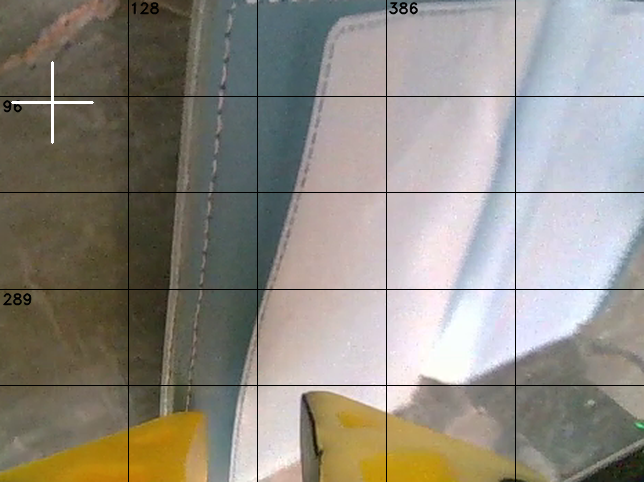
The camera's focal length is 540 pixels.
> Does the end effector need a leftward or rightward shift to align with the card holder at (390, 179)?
right
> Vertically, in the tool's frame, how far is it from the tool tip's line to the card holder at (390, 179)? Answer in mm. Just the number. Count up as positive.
35
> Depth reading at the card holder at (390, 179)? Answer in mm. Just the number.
100
